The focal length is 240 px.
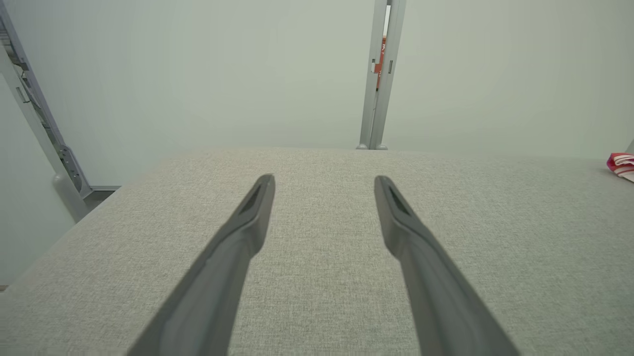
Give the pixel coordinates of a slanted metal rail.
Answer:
(29, 99)

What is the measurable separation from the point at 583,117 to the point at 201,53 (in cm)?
123.4

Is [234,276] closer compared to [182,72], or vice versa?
[234,276]

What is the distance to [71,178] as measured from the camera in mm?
786

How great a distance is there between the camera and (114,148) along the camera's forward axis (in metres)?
0.784

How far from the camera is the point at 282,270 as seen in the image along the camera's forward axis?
0.227 meters

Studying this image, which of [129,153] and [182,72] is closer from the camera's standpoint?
[182,72]

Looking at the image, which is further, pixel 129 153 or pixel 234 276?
pixel 129 153

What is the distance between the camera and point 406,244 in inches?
2.97

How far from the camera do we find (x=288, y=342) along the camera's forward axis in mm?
178

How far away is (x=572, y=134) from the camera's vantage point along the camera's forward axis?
2.653 feet

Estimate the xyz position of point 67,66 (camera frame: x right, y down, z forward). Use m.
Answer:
(-0.720, -0.296, 0.650)

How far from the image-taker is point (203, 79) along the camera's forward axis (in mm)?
691

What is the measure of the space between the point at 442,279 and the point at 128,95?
0.909 m

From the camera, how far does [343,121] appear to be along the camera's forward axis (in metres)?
0.768

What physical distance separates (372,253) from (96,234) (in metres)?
0.317

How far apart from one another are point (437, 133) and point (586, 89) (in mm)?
490

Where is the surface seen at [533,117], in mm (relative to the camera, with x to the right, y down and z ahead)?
(710, -171, 775)
